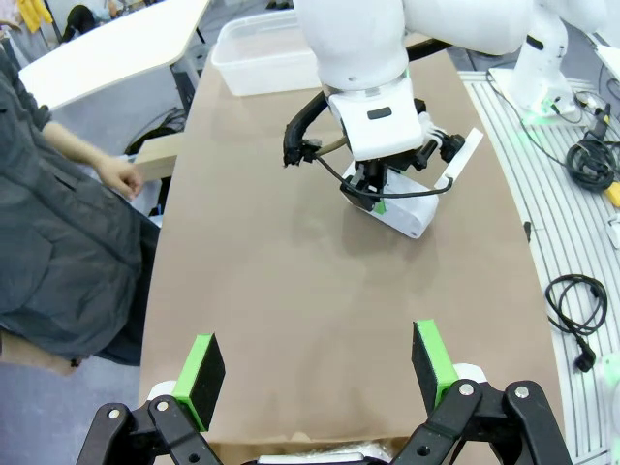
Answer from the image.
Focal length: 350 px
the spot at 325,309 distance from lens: 18.6 inches
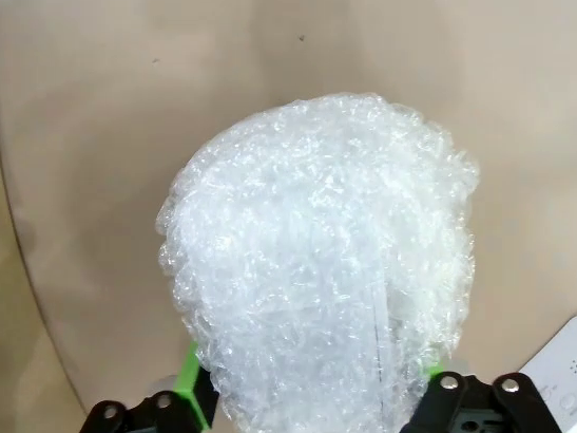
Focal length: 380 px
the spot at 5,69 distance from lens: 4.9 inches
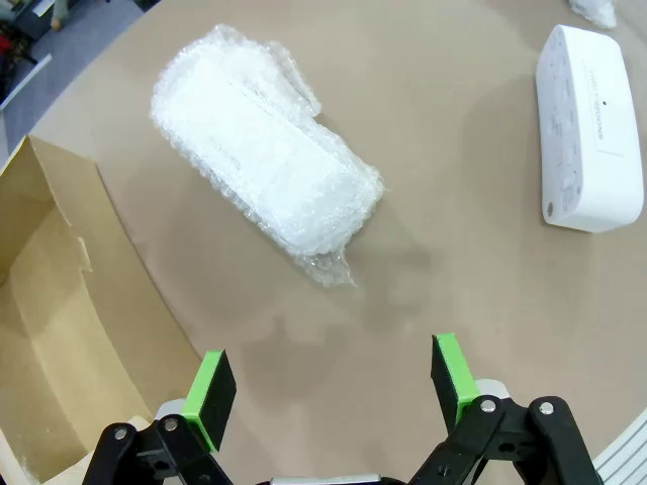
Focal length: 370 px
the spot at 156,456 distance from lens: 3.4 inches
